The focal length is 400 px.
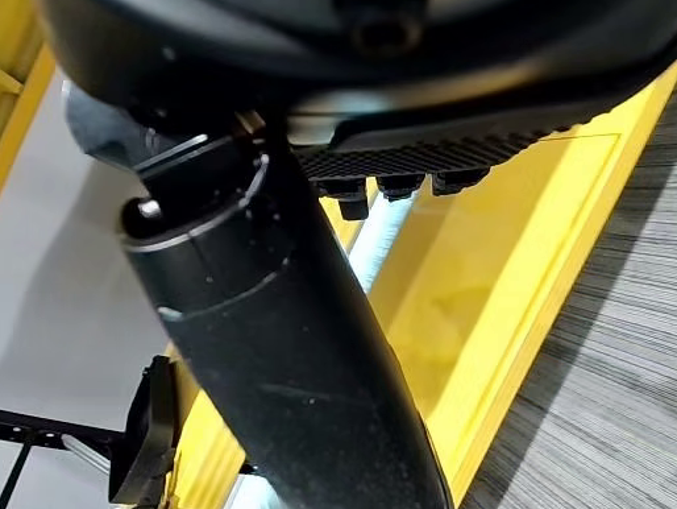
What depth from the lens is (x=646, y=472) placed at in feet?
1.761

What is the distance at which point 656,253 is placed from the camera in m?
0.656

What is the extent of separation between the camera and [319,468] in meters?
0.068

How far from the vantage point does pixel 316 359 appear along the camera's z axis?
0.062m

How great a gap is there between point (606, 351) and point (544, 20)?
0.775 metres

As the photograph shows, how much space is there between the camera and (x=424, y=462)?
0.244 feet

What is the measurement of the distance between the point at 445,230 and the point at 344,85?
752 mm

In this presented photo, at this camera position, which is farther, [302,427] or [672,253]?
[672,253]

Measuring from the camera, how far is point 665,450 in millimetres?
530

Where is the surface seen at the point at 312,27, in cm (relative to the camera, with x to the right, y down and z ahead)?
(-0.3, -2.4, 4.4)

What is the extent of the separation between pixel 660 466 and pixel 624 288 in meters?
0.286

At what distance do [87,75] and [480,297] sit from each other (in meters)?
0.645

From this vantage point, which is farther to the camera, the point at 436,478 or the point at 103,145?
the point at 436,478

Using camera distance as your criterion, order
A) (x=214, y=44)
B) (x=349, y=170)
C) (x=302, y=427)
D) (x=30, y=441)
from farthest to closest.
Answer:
(x=30, y=441) > (x=349, y=170) > (x=302, y=427) > (x=214, y=44)

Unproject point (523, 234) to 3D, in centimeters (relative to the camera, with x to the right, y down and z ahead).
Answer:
(29.2, -3.2, 62.0)

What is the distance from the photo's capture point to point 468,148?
0.072m

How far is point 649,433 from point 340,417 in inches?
28.14

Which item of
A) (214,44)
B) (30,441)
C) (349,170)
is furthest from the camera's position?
(30,441)

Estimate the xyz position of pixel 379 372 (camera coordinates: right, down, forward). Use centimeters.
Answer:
(0.7, 2.1, 6.8)

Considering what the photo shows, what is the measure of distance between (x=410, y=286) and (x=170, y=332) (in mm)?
746

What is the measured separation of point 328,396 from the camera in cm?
6.4

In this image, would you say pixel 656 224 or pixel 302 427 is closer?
pixel 302 427

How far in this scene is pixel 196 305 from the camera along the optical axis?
5.8cm
